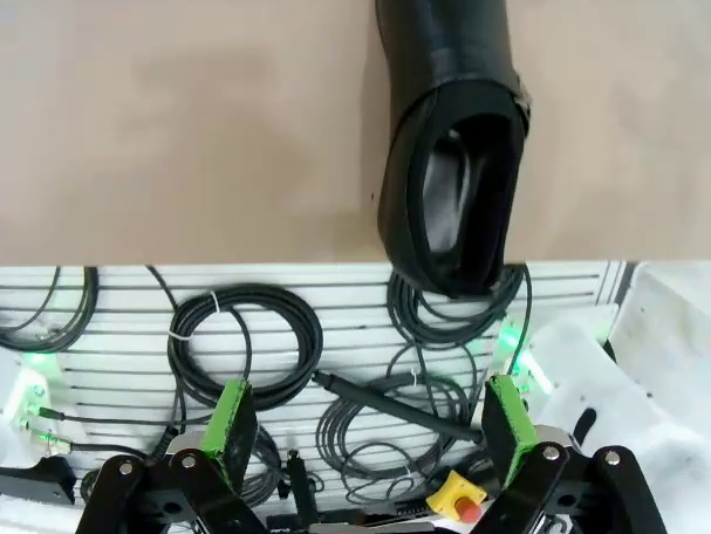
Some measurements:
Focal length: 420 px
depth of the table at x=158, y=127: 9.4 in.
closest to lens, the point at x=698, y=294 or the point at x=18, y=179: The point at x=18, y=179.
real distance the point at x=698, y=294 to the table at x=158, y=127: 70.3 in.
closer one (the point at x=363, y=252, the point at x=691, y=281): The point at x=363, y=252.
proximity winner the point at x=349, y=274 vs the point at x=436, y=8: The point at x=436, y=8.
